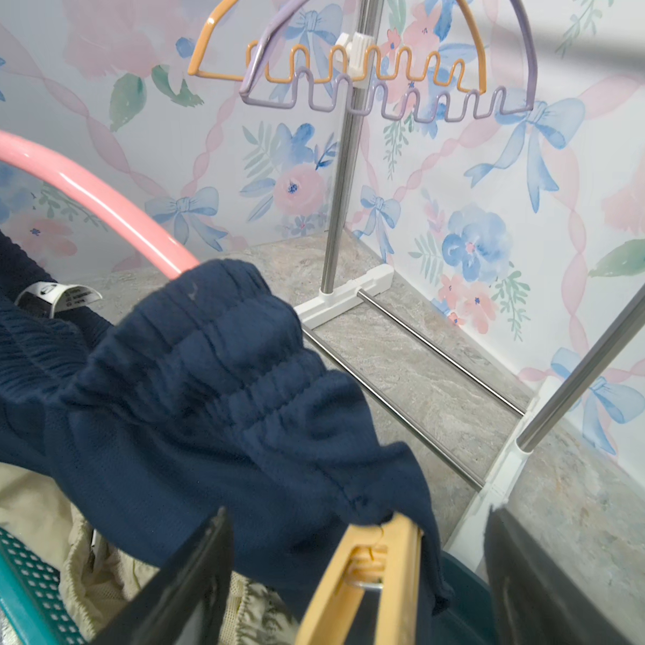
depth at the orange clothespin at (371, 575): 10.5cm
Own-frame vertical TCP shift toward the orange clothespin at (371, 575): down
